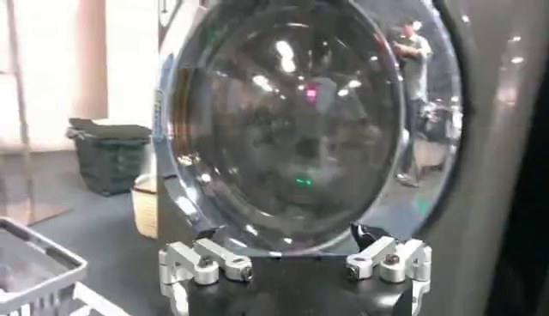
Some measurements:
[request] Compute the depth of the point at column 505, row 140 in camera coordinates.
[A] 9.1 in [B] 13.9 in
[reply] [B] 13.9 in
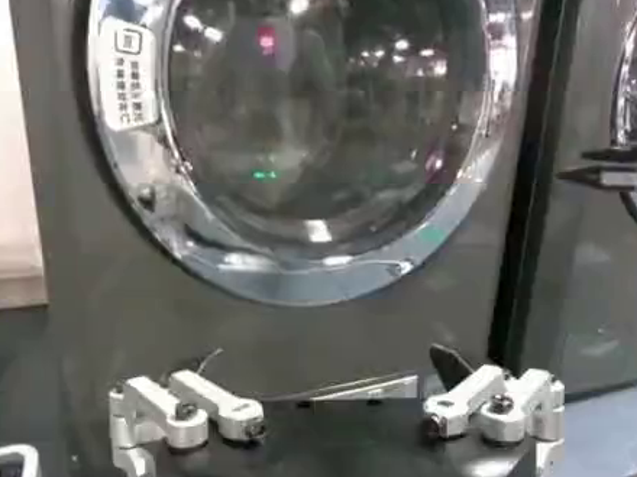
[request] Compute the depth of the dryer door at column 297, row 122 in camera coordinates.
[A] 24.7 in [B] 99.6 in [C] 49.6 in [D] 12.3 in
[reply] [A] 24.7 in
